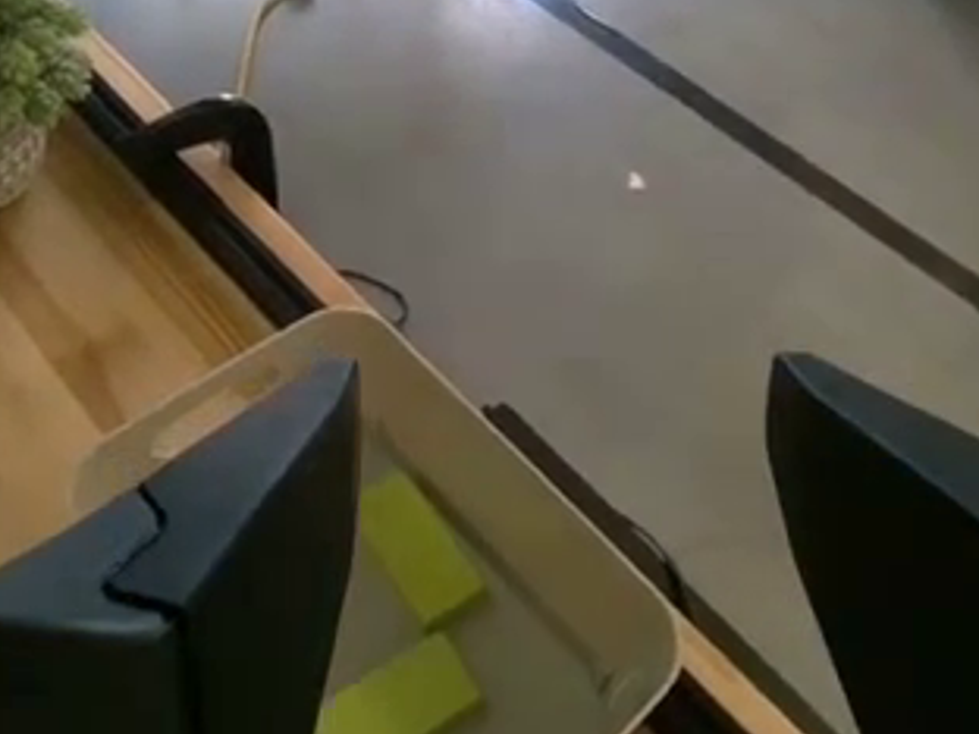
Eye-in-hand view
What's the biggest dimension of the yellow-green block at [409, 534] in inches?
2.5 inches
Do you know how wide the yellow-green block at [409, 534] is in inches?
1.2 inches
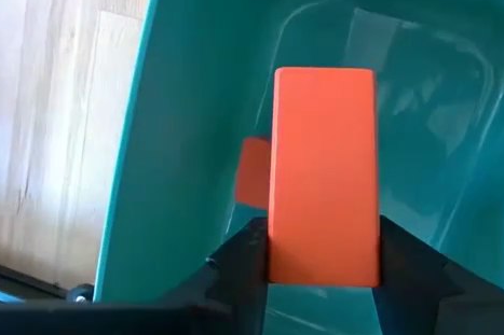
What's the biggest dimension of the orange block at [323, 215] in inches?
2.3 inches
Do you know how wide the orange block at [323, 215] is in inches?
1.1 inches
